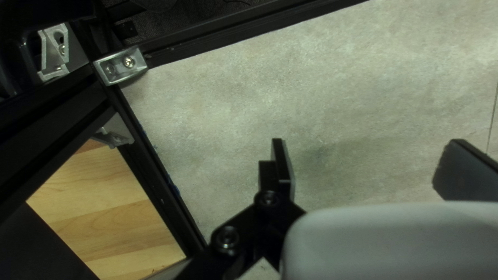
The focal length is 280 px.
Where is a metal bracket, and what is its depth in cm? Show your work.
Location: (122, 65)
Endpoints: (99, 74), (143, 57)
Span in pixels = √((143 - 99)² + (74 - 57)²) = 47 px
Actual span ≈ 3.4 cm
Distance = focal length · actual span / span in pixels = 280 · 3.4 / 47 = 20.3 cm
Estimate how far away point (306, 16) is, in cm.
20.6
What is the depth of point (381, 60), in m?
0.223
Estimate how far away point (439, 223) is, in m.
0.075
